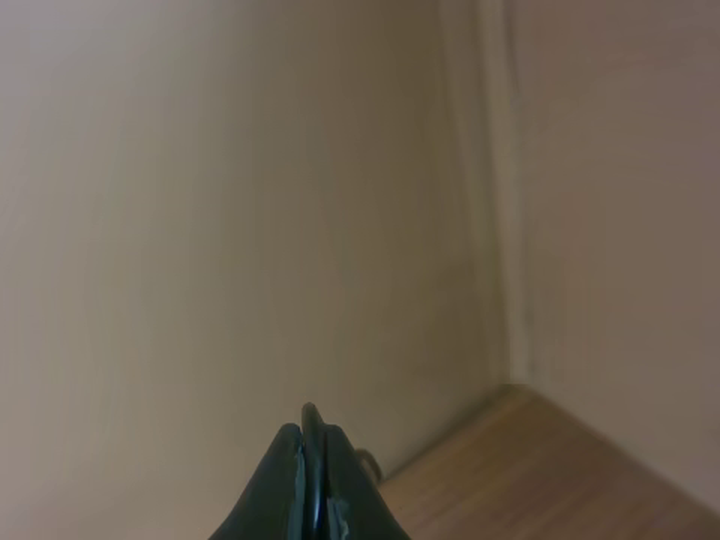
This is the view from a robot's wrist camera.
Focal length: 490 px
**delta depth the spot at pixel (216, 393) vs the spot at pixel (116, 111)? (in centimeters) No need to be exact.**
Around 11 centimetres, I think.

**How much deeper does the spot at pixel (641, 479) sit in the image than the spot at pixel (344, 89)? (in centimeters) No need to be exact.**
Estimated 14 centimetres.

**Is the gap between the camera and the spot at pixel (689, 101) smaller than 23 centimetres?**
No

